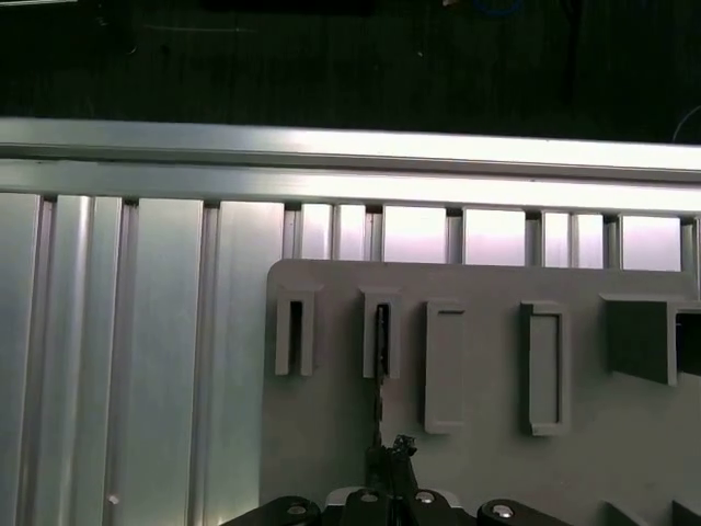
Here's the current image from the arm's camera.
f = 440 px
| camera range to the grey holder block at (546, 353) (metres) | 0.20 |
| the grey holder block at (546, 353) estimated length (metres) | 0.06 |
